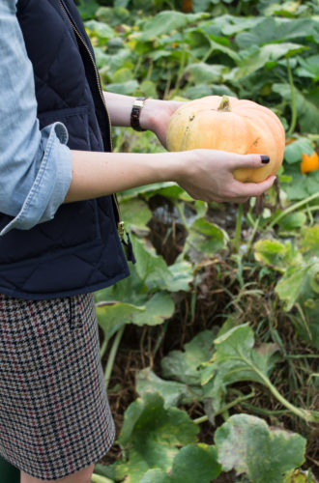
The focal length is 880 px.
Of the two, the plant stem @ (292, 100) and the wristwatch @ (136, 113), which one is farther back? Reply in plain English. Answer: The plant stem is the more distant one.
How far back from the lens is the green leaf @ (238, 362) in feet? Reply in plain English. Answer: Maybe 6.3 ft.
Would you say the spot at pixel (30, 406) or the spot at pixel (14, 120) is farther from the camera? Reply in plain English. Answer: The spot at pixel (30, 406) sits farther back.
